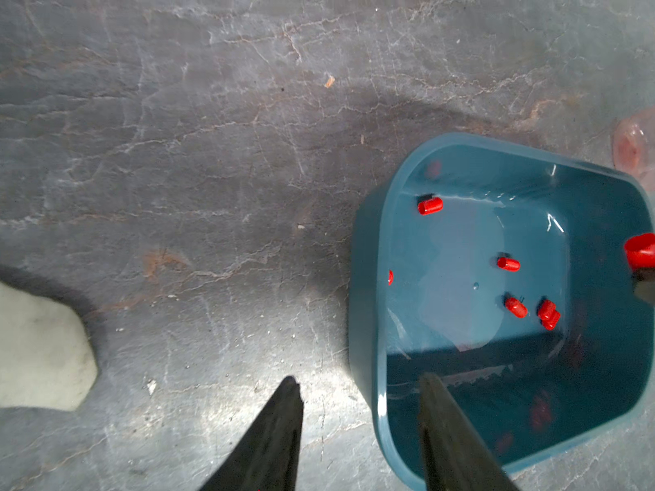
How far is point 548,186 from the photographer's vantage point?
201 mm

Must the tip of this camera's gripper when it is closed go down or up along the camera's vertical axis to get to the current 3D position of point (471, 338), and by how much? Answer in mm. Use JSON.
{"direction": "down", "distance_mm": 20}

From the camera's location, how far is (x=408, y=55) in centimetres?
19.2

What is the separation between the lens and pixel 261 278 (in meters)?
0.164

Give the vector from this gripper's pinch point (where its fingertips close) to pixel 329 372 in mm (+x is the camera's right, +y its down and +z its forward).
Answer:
(-8, 28, 81)

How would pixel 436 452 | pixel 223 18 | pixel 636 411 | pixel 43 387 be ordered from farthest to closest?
pixel 636 411
pixel 223 18
pixel 43 387
pixel 436 452

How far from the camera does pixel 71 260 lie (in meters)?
0.139

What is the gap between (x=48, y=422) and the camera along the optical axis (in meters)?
0.138

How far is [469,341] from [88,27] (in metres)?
0.288

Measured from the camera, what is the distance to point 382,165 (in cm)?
18.7

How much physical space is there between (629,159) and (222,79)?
42.4 cm

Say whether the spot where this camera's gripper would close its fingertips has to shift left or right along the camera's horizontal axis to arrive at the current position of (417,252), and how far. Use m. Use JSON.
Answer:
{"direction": "right", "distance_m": 0.056}

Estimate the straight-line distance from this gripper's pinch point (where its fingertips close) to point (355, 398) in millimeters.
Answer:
99

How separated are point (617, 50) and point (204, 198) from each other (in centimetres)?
45.7

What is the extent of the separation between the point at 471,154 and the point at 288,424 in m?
0.141

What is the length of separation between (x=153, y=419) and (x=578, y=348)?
1.052 ft

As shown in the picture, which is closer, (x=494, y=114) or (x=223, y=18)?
(x=223, y=18)

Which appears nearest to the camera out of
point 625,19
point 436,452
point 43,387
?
point 436,452

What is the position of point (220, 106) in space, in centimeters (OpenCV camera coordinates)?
(-5.8, -7.2, 15.6)

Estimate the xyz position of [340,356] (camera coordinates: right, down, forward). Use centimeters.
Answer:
(1.0, 6.8, 18.0)

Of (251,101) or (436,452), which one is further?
(251,101)

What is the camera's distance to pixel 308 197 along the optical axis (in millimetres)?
172

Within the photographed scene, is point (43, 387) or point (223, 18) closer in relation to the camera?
point (43, 387)

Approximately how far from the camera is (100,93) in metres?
0.141

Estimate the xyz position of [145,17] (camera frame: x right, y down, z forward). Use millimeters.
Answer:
(-91, -108, 146)

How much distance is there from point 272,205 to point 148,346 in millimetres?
92

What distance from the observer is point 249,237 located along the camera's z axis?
162mm
